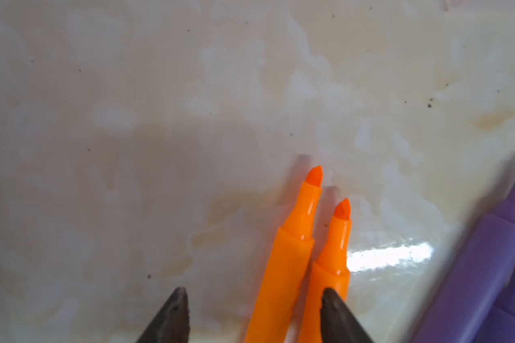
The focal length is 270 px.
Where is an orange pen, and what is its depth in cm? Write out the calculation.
Pixel: (293, 242)
Edges: (264, 275), (300, 286)
Apparent size = √((300 - 264)² + (286 - 275)²) = 38 px
True size ≈ 1.5 cm
Depth = focal length · true size / apparent size = 270 · 1.5 / 38 = 10.7 cm
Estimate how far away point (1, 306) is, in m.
0.113
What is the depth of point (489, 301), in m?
0.105
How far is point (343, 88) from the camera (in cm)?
11.2
